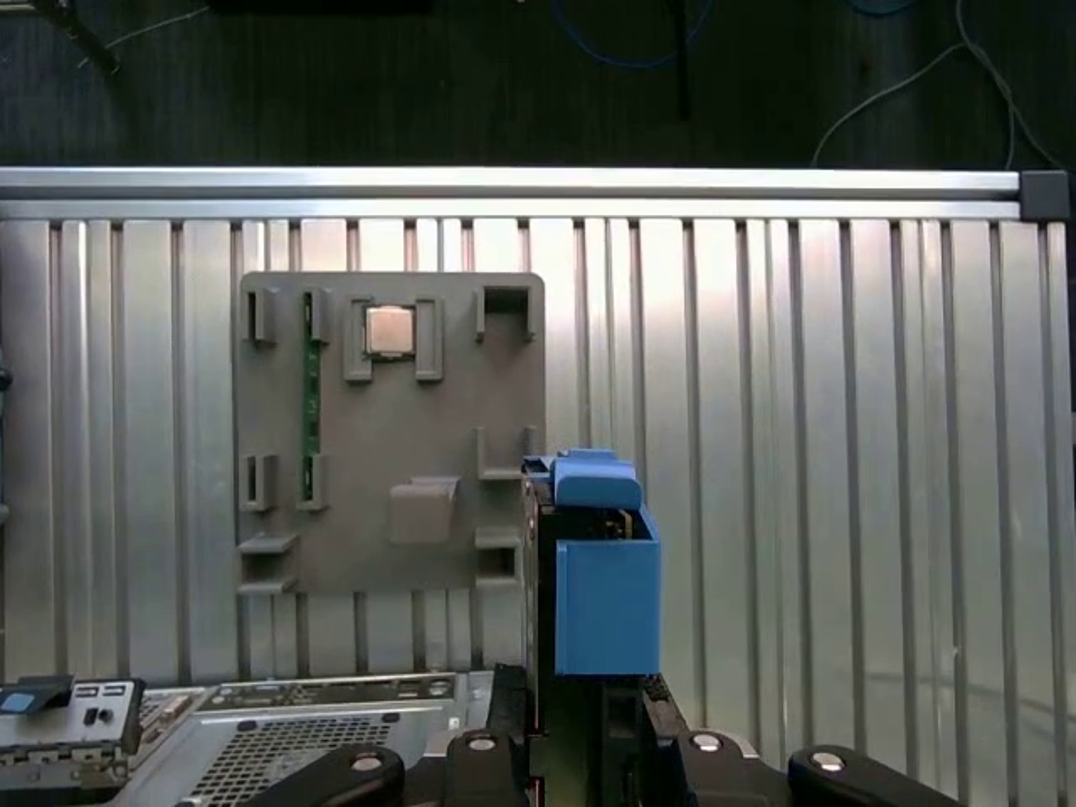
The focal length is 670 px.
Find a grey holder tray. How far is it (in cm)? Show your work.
Location: (390, 390)
Endpoints: (390, 274), (390, 589)
Apparent size = 589 - 274 = 315 px
Real size: about 21.4 cm
Depth = focal length * real size / apparent size = 670 * 21.4 / 315 = 45.5 cm
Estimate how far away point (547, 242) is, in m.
0.471
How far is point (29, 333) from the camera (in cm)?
43.9
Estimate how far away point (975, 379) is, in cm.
49.4
